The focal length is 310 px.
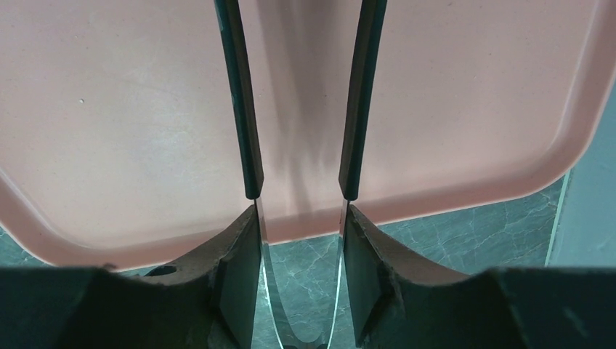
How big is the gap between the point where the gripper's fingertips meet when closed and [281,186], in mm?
28

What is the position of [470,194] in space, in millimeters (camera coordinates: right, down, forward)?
(95, 11, 181)

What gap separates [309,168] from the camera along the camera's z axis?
0.551ft

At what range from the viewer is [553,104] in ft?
0.518

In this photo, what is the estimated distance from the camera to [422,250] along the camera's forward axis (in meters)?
0.215

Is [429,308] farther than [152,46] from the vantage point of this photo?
No

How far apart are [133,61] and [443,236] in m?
0.202

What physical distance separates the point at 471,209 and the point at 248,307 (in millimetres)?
158

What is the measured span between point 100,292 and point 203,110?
0.123 meters

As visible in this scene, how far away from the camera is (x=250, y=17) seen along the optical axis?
126mm

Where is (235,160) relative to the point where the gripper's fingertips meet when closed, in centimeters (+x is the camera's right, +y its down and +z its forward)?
(-3.5, -2.5, 1.3)

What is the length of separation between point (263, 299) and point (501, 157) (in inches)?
7.17

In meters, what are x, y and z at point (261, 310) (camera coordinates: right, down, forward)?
(-0.034, 0.102, 0.238)

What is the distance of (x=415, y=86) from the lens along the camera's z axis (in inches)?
5.81

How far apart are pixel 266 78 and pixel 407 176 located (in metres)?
0.094

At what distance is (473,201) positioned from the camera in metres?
0.178

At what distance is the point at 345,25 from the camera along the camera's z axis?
0.429 feet

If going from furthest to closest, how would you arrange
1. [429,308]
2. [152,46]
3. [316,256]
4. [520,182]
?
1. [316,256]
2. [520,182]
3. [152,46]
4. [429,308]

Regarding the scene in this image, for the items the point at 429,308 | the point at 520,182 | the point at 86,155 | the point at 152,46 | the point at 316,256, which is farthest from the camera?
the point at 316,256

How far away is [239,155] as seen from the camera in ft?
0.526

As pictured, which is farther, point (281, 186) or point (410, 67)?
point (281, 186)

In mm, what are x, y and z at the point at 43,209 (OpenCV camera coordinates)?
(-143, 18, 170)

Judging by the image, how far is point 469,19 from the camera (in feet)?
0.436

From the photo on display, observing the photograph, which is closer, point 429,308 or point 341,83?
point 429,308

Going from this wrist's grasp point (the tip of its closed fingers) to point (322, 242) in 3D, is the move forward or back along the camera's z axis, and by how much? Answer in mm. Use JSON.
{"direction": "forward", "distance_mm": 54}

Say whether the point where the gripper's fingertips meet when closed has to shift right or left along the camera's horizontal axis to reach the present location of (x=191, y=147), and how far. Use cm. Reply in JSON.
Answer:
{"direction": "left", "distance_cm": 5.6}

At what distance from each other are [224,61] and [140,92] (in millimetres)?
41
